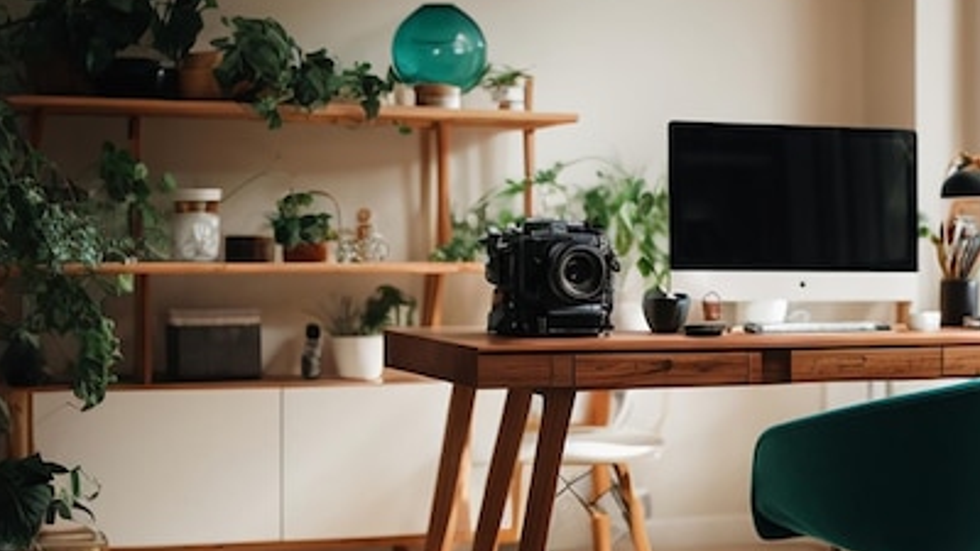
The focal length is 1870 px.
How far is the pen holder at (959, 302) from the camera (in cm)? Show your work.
Edges: (959, 278), (959, 326)
Real span ~ 11.6 cm
Span in pixels = 326 - 278 = 48 px
Distance = focal length * real span / span in pixels = 1870 * 11.6 / 48 = 451.9 cm
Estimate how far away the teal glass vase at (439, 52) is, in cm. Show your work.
Edges: (390, 47), (488, 47)
Real span ~ 27.1 cm
Span in pixels = 488 - 390 = 98 px
Distance = focal length * real span / span in pixels = 1870 * 27.1 / 98 = 517.1 cm
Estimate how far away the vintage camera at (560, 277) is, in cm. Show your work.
Edges: (484, 271), (619, 271)
Real span ~ 27.6 cm
Span in pixels = 619 - 484 = 135 px
Distance = focal length * real span / span in pixels = 1870 * 27.6 / 135 = 382.3 cm
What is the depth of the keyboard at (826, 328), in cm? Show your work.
Edges: (743, 328), (891, 326)
Real span ~ 33.0 cm
Span in pixels = sqrt((891 - 743)**2 + (328 - 326)**2) = 148 px
Distance = focal length * real span / span in pixels = 1870 * 33.0 / 148 = 417.0 cm
